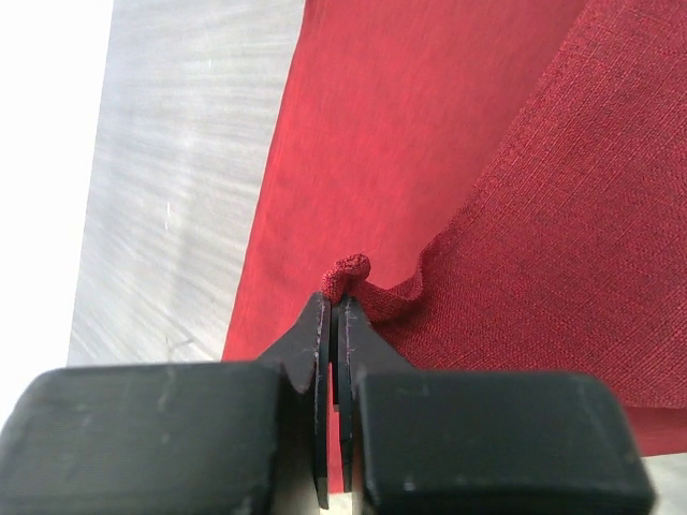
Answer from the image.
Q1. I need to know which is nearer the camera, the surface at [493, 19] or the surface at [169, 30].
A. the surface at [493, 19]
B. the surface at [169, 30]
A1. A

Q2. Looking at this photo, is the surface at [208, 100] or the surface at [584, 120] farther from where the picture was taken?
A. the surface at [208, 100]
B. the surface at [584, 120]
A2. A

Q3. For the surface at [346, 230] and the surface at [28, 82], whose distance to the camera is larger?
A. the surface at [28, 82]
B. the surface at [346, 230]
A3. A

Q4. In three-dimensional space, how far apart are the surface at [28, 82] and the surface at [346, 230]?
A. 35.6 cm
B. 54.9 cm
C. 84.9 cm
A4. B

Q5. How far is the surface at [208, 100] from the surface at [493, 19]?
A. 26.6 cm
B. 50.4 cm
A5. A

Q6. Camera distance of the surface at [391, 238]?
A. 6.3 cm
B. 3.2 cm
C. 12.4 cm
D. 24.3 cm
A6. D

Q7. What is the Euclidean distance between the surface at [584, 120] and the surface at [391, 238]?
A. 5.4 cm
B. 52.6 cm
C. 24.6 cm
D. 11.5 cm
A7. D

